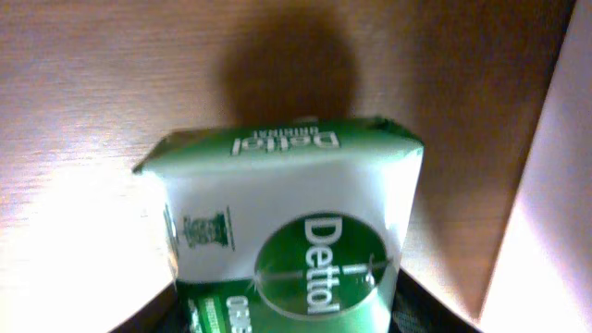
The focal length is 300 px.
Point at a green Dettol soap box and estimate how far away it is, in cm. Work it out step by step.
Location: (288, 213)
Endpoints: (166, 225), (407, 225)
Size in pixels = 407 - 166 = 241 px
True size ~ 4.9 cm
Depth = focal length * true size / size in pixels = 300 * 4.9 / 241 = 6.1 cm
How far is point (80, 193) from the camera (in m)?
0.11
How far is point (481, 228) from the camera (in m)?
0.12
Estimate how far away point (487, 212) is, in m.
0.12
